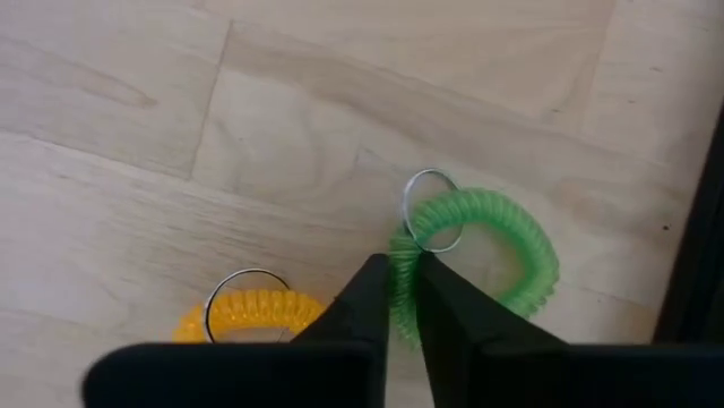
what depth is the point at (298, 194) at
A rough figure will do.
~10 cm
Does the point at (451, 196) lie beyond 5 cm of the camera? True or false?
true
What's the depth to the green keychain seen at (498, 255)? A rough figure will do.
~10 cm
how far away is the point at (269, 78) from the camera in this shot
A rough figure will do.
~9 cm
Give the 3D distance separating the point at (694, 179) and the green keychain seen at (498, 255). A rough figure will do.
~7 cm
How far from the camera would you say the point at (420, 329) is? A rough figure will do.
~9 cm
